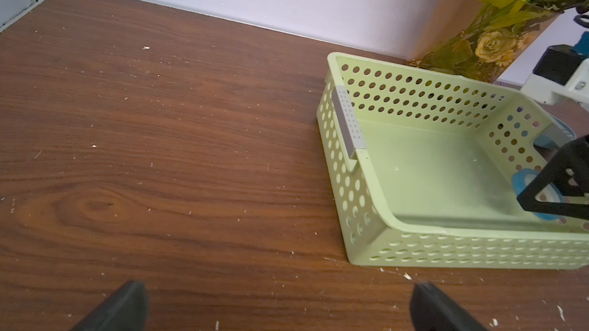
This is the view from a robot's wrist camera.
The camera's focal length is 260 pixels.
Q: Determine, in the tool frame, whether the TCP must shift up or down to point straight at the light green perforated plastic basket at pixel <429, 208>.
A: down
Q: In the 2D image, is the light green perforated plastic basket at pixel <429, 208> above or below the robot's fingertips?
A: above
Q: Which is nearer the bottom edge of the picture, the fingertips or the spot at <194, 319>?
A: the spot at <194, 319>
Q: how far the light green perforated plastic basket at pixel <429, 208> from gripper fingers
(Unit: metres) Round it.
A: 0.26m
